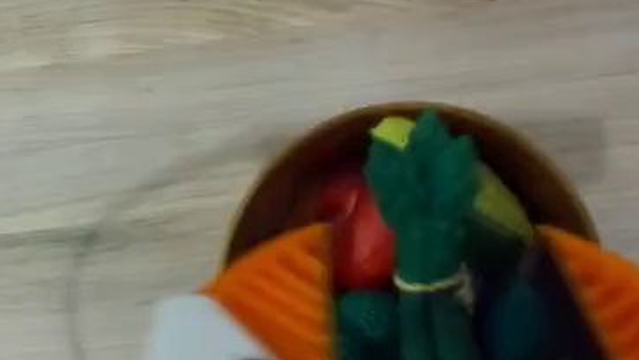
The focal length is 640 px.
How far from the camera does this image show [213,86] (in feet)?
1.128

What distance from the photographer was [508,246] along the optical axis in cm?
24.2

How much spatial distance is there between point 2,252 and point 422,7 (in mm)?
264

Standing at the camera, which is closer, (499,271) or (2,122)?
(499,271)

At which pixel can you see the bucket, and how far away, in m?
(294,192), 0.271 m

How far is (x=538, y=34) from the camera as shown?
33.0cm

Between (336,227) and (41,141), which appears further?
(41,141)

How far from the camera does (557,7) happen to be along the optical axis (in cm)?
33.1

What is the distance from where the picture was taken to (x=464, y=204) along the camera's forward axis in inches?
7.67

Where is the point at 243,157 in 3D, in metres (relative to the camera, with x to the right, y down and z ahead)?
(-0.041, -0.012, 0.339)

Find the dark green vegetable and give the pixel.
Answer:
[427,255]

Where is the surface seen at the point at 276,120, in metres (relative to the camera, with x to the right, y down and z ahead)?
(-0.023, -0.031, 0.339)

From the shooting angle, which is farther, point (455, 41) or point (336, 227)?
point (455, 41)

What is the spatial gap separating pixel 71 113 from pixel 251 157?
0.106 metres

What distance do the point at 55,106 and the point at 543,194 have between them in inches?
10.18

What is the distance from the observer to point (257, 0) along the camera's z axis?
1.133 ft

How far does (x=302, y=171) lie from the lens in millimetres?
260

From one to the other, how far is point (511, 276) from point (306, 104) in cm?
14.9

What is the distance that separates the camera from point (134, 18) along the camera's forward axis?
35.1cm
